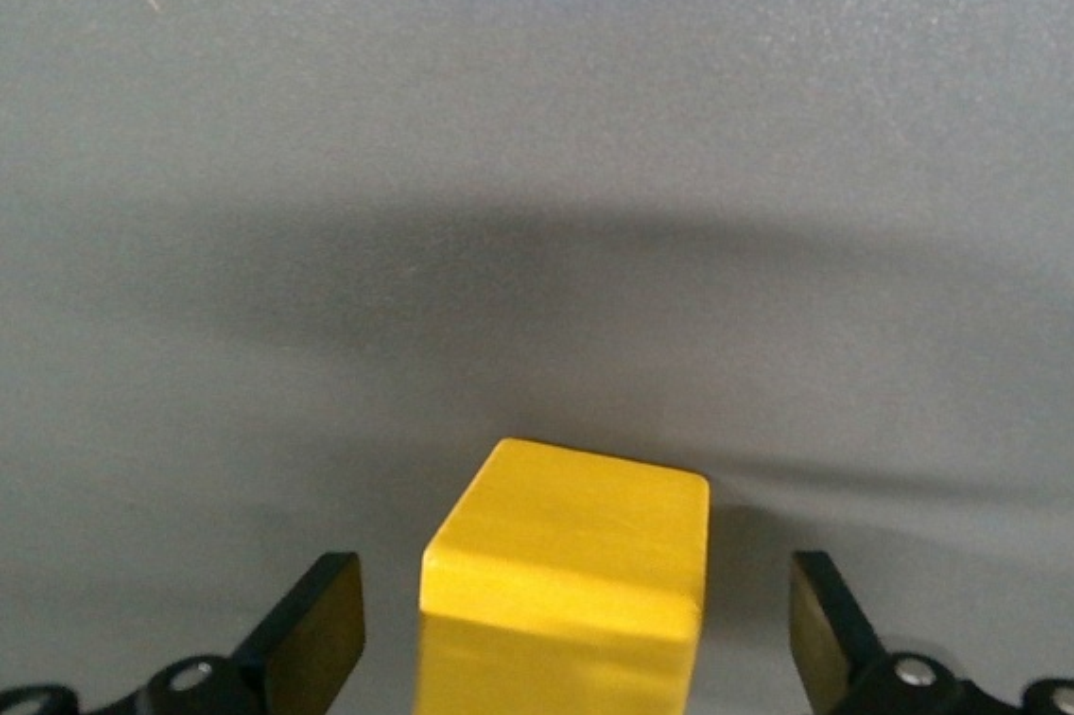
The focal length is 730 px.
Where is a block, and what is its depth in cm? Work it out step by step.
Position in the image: (562, 610)
Endpoints: (418, 601), (701, 618)
Apparent span = sqrt((701 - 418)^2 + (618 - 601)^2) = 284 px
Real span ≈ 4.8 cm
Distance from the camera = focal length * real span / apparent span = 730 * 4.8 / 284 = 12.3 cm
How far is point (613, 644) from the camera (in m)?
0.120
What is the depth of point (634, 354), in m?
0.161
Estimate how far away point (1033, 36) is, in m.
0.137
